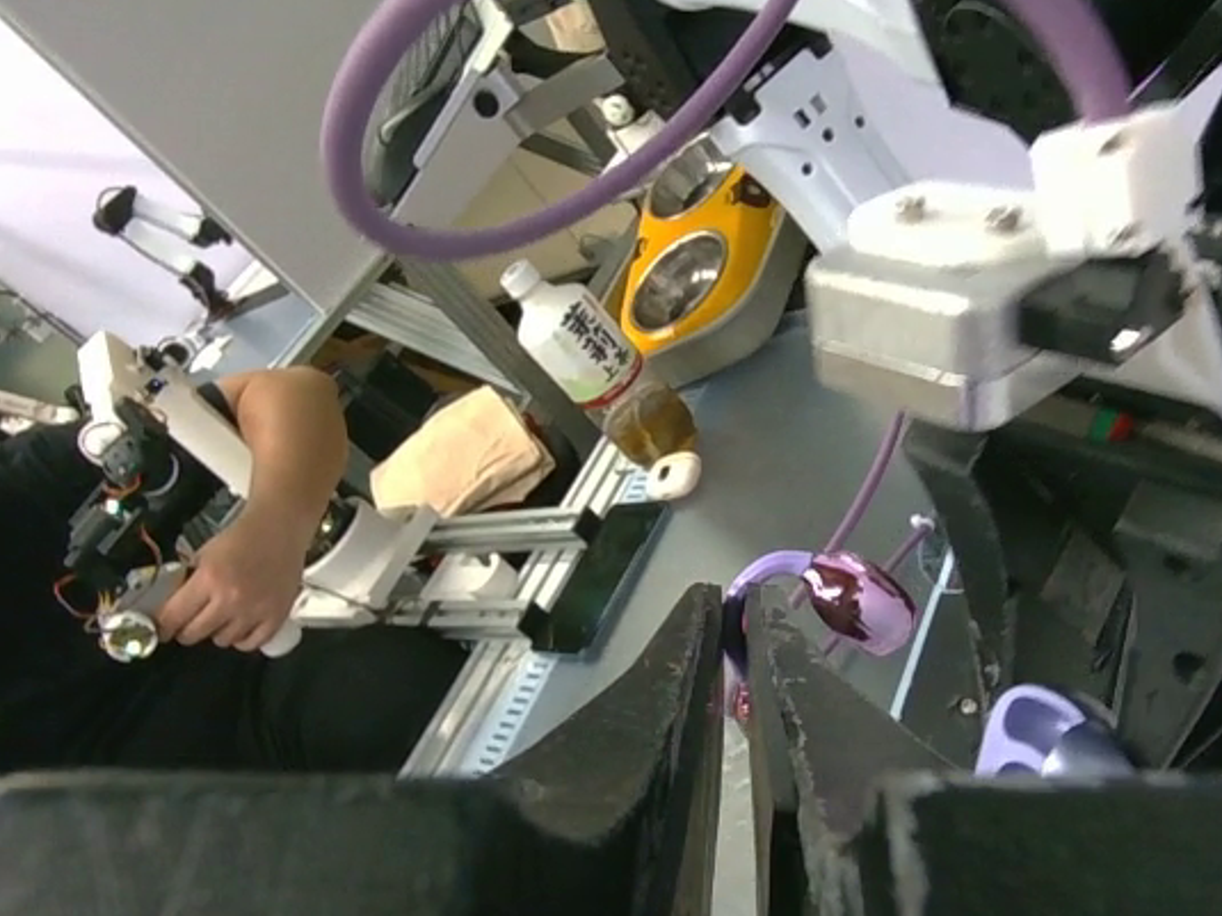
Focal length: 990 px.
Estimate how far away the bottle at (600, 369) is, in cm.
86.3
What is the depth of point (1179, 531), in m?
0.181
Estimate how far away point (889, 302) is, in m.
0.162
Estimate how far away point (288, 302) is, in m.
2.246
